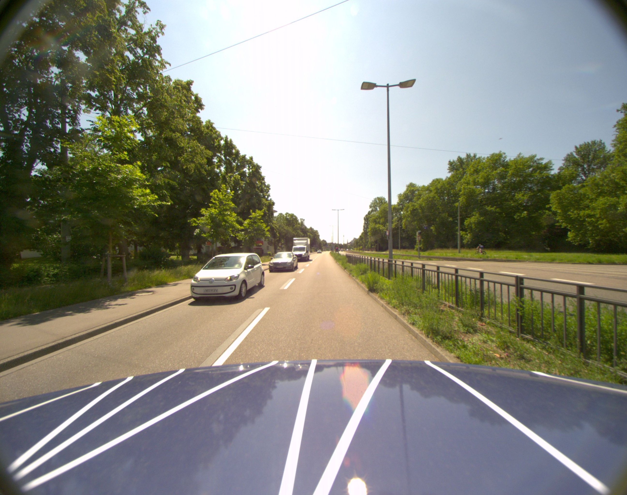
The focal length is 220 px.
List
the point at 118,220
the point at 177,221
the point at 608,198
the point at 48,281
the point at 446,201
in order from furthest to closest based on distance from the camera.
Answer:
1. the point at 446,201
2. the point at 608,198
3. the point at 177,221
4. the point at 48,281
5. the point at 118,220

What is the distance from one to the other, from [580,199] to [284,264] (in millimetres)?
45723

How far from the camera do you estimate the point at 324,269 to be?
1726 centimetres

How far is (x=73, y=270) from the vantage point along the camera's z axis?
34.0 feet

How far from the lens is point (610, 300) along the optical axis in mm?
6743

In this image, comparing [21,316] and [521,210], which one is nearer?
[21,316]

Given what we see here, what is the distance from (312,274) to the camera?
48.2ft

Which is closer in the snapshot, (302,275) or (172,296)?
(172,296)

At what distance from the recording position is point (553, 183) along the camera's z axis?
5250cm

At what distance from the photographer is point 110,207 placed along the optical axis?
24.3 feet

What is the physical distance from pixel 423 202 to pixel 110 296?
2703 inches

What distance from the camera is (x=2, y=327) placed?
15.5 feet

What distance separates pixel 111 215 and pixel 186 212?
18.2 meters

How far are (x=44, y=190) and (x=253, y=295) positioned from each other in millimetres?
8665

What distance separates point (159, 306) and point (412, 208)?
220 ft

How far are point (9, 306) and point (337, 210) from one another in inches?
1490

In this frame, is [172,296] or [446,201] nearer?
[172,296]

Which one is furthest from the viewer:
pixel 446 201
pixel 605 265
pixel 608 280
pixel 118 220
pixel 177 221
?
pixel 446 201

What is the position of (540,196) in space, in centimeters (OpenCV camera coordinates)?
(4442, -1047, 4337)

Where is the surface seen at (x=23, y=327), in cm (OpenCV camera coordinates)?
(-626, 167, 473)

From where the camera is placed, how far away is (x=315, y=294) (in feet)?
26.7

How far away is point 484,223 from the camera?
47.6 meters

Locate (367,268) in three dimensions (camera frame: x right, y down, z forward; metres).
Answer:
(2.58, 0.91, 10.81)
